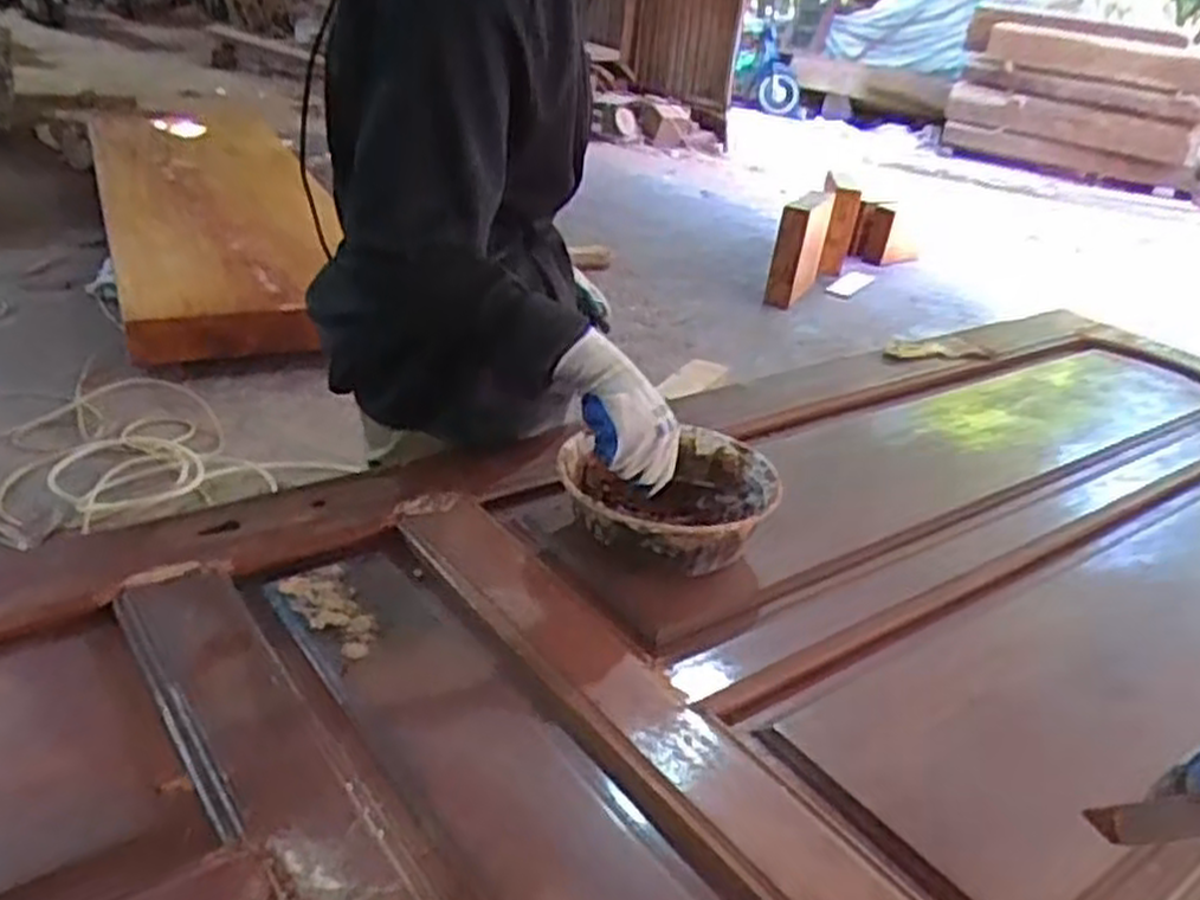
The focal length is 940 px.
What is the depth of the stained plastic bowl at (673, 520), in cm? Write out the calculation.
Opposite edges: (562, 444), (766, 518)
Actual span ≈ 20.8 cm
Span in the image = sqrt((766 - 562)^2 + (518 - 444)^2) = 217 px
Distance from the camera = focal length * actual span / span in the image = 940 * 20.8 / 217 = 90.1 cm
